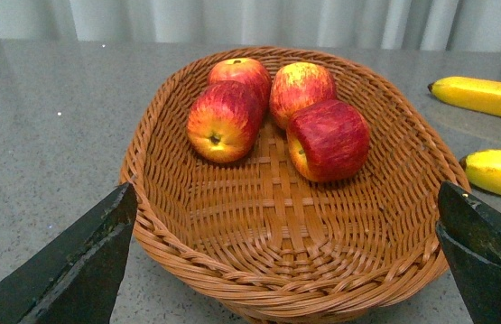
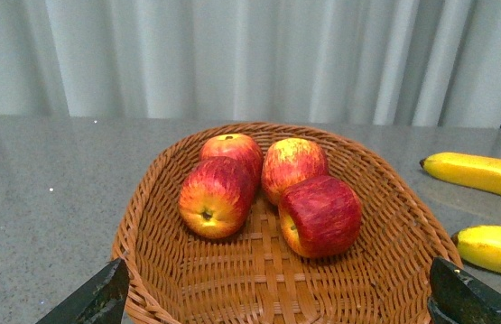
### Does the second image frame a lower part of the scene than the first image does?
No.

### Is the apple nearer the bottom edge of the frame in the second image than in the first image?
Yes.

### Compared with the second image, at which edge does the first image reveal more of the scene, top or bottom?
Bottom.

